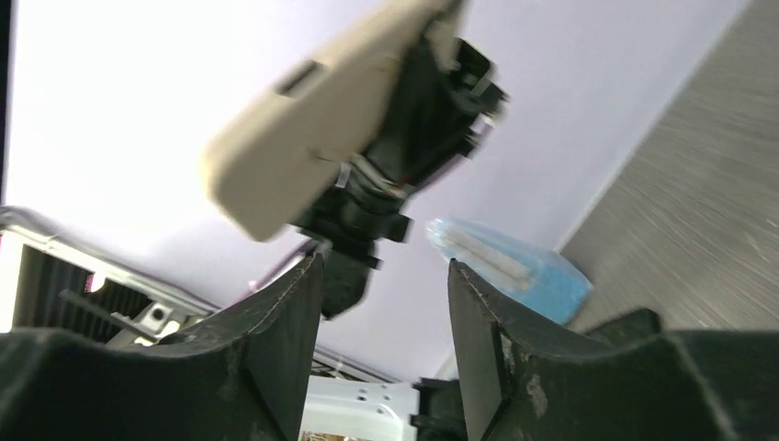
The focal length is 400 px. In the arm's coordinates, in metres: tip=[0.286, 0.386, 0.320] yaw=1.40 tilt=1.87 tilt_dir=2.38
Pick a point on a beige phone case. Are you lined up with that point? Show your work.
Beige phone case: pixel (271, 160)
Spot straight below the gripper: (383, 266)
Gap right in the image ≈ 0.014 m, after correcting for the viewing angle (in raw pixels, the point is left of the landing spot)
Gap up in the image ≈ 0.005 m
Image right, in the arm's axes = (cos(yaw), sin(yaw)) = (cos(1.40), sin(1.40)) = (0.170, 0.985)
Image up, in the arm's axes = (-sin(yaw), cos(yaw)) = (-0.985, 0.170)
Move = gap right * image right + gap up * image up = 0.014 * (0.170, 0.985) + 0.005 * (-0.985, 0.170) = (-0.003, 0.015) m
Target = tip + move = (0.286, 0.386) + (-0.003, 0.015) = (0.283, 0.401) m
Length of the move = sqrt((-0.003)^2 + 0.015^2) = 0.015 m
Lined up (within 0.02 m)? 0.015 < 0.02, so yes
